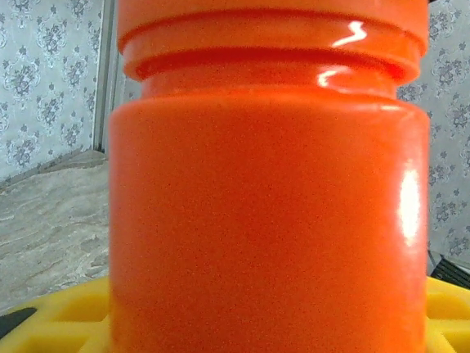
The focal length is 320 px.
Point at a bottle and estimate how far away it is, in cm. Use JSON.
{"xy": [268, 154], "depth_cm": 4.5}
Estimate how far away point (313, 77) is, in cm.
5.0
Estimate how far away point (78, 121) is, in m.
0.669
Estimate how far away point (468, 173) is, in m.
0.615
